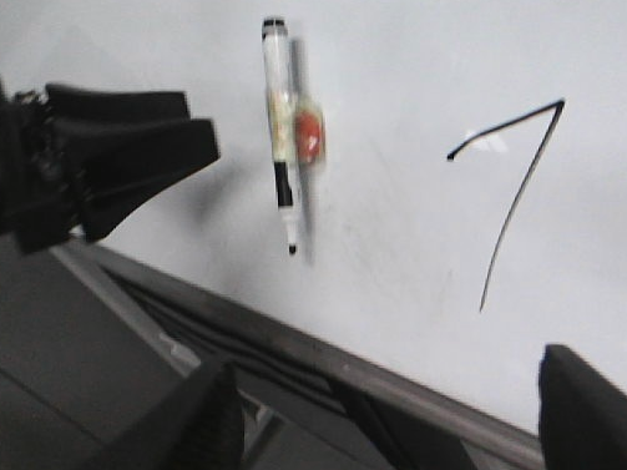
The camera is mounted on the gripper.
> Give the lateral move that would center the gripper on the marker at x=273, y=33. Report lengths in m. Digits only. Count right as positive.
-0.061
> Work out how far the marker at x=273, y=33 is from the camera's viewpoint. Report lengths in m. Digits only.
0.356
